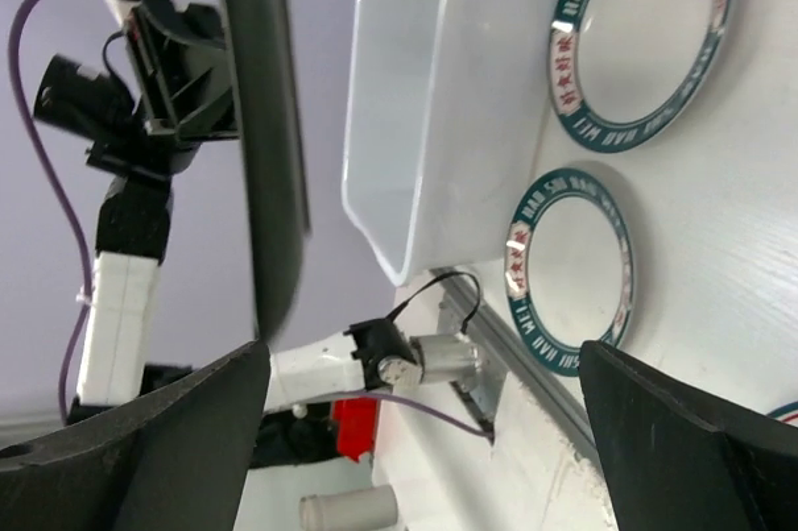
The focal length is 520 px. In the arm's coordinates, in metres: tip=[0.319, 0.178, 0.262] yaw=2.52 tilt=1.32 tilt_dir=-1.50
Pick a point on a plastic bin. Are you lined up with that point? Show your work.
Plastic bin: at (450, 71)
Where the gripper would land, going straight down: right of the picture
Offset right in the picture ≈ -0.279 m
Offset up in the picture ≈ 0.200 m
Picture right, in the arm's axes = (cos(yaw), sin(yaw)) = (cos(2.52), sin(2.52)) = (-0.813, 0.582)
Picture up, in the arm's axes = (-sin(yaw), cos(yaw)) = (-0.582, -0.813)
Move = offset right · picture right + offset up · picture up = -0.279 · (-0.813, 0.582) + 0.200 · (-0.582, -0.813) = (0.110, -0.325) m
Target = tip + move = (0.319, 0.178) + (0.110, -0.325) = (0.429, -0.147) m
Distance to move = √(0.110² + (-0.325)²) = 0.343 m
Lined up (within 0.02 m)? 0.343 ≥ 0.02, so no
